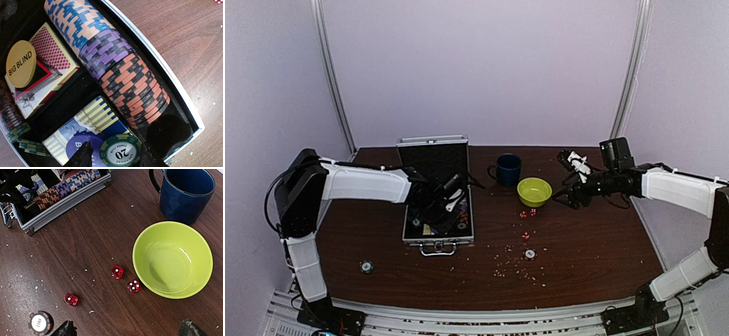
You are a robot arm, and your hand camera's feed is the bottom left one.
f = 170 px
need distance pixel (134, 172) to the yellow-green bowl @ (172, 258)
Best guess: 231 millimetres.
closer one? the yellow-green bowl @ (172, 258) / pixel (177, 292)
Should be pixel (177, 292).
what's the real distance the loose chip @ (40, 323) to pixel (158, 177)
My estimate is 377 millimetres.
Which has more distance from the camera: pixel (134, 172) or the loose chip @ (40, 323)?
pixel (134, 172)
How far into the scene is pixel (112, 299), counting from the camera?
244 millimetres.
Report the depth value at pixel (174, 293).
Somewhere near 214 millimetres.
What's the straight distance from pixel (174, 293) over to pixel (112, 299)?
It comes to 90 millimetres.
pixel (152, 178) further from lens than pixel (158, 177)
no
